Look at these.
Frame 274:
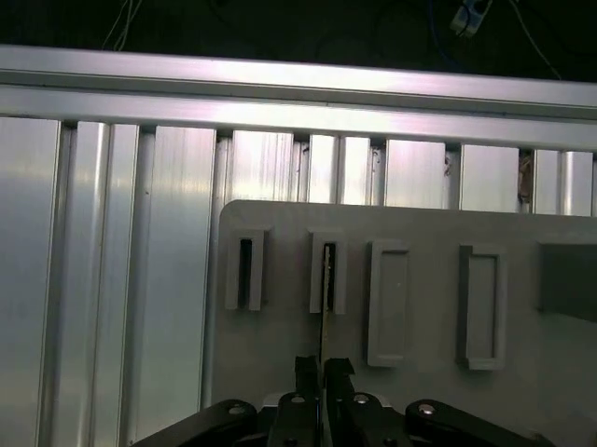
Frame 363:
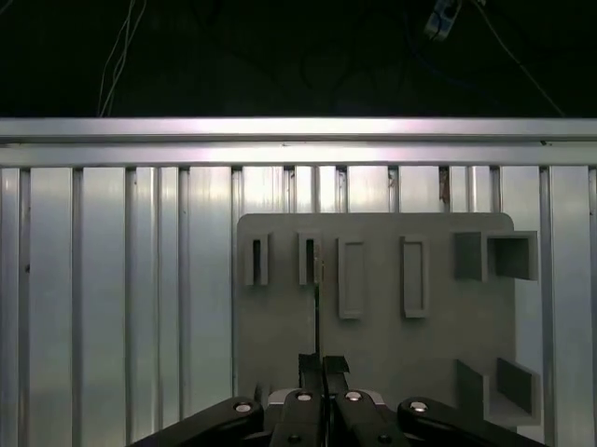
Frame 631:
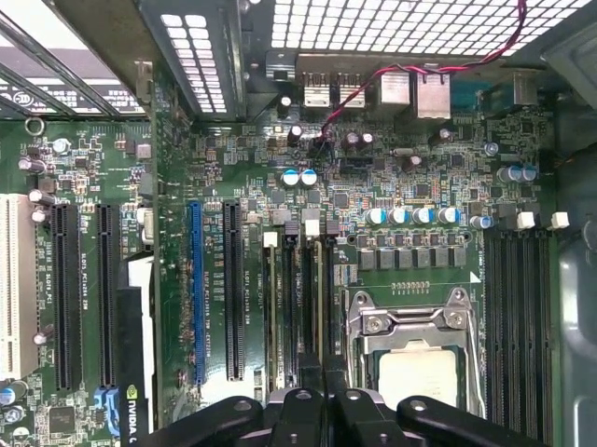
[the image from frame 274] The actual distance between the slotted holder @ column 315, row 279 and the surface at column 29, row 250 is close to 14.6 cm.
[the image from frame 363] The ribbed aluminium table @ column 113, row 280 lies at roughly 27.4 cm from the camera.
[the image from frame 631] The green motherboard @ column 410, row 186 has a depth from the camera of 20.3 cm.
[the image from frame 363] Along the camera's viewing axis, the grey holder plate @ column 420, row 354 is 27.2 cm out.
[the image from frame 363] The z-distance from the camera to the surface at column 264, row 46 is 112.9 cm.
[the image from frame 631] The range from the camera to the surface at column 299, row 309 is 19.4 cm.
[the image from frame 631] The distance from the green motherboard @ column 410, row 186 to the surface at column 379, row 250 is 4.0 cm.
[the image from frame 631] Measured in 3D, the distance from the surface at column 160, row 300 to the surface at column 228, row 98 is 9.0 cm.
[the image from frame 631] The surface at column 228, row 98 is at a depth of 16.0 cm.
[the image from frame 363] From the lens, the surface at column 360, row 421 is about 9.7 cm away.
